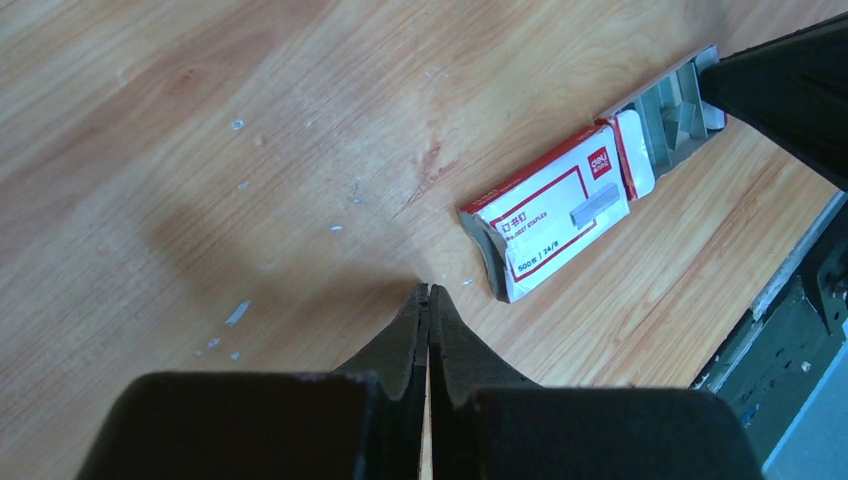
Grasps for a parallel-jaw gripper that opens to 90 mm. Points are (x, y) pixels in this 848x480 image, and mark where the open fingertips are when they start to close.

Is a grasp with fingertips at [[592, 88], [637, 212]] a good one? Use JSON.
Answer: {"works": true}

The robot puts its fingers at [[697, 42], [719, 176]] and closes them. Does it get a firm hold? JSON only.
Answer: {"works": false, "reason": "off_balance"}

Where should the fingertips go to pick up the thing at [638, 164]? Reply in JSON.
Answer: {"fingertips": [[569, 95], [626, 229]]}

